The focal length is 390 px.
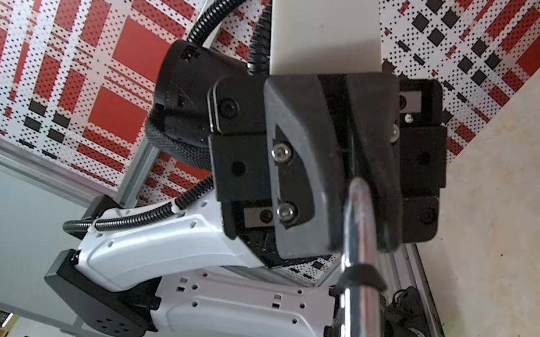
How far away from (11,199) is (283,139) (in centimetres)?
78.0

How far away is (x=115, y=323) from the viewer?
1.389ft

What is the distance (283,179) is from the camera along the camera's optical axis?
5.83 inches

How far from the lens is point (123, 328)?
0.426m

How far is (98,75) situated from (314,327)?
0.485 m

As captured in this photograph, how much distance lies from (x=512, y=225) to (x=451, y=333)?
0.494 feet

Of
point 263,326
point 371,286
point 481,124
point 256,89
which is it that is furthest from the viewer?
point 481,124

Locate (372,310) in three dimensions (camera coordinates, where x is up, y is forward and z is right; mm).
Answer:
(-25, 70, 20)

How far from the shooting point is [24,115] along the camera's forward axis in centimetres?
71.6

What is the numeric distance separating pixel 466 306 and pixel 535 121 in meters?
0.256

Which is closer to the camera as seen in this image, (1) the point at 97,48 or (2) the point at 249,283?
(2) the point at 249,283

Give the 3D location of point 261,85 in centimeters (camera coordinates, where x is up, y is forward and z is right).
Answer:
(2.9, 15.8, -0.1)

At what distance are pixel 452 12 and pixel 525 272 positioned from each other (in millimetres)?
373

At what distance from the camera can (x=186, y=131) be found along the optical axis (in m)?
0.244

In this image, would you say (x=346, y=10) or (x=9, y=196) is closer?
(x=346, y=10)

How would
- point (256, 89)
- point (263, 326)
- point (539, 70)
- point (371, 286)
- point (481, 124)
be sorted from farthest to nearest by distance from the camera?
point (481, 124) → point (539, 70) → point (263, 326) → point (256, 89) → point (371, 286)

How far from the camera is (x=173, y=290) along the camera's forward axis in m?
0.445

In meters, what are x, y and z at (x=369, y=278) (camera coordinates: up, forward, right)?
(-0.020, 0.073, 0.020)

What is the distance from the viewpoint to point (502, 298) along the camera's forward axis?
1.314ft

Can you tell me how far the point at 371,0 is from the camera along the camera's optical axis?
0.157 meters

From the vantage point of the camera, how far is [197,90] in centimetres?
23.8

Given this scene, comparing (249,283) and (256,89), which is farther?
(249,283)

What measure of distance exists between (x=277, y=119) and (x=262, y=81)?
0.075ft
